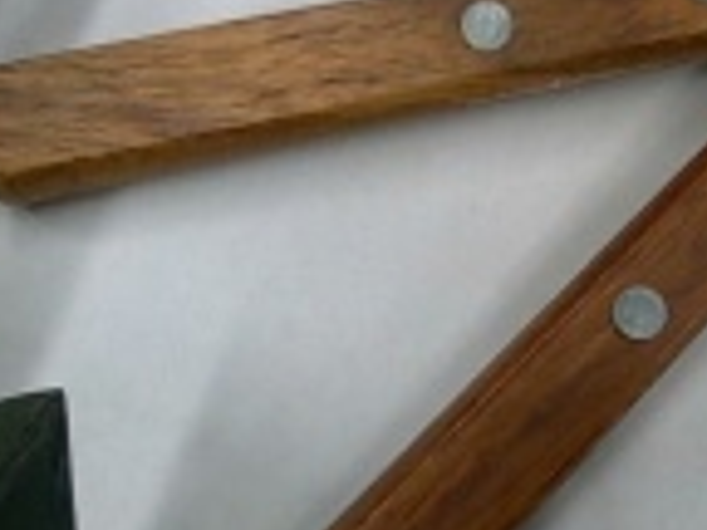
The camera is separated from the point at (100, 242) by 13.3 cm.
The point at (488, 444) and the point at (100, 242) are 5.4 cm apart.
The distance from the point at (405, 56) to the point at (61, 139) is 4.1 cm.
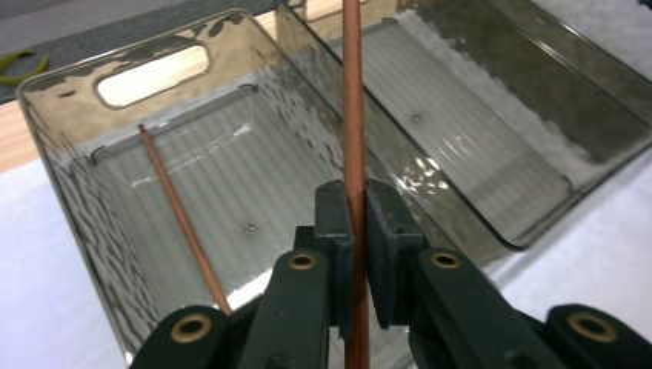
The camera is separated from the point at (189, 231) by 23.7 cm.
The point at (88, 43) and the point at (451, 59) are 142.1 cm apart.
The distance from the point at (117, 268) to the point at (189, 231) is 5.9 cm.
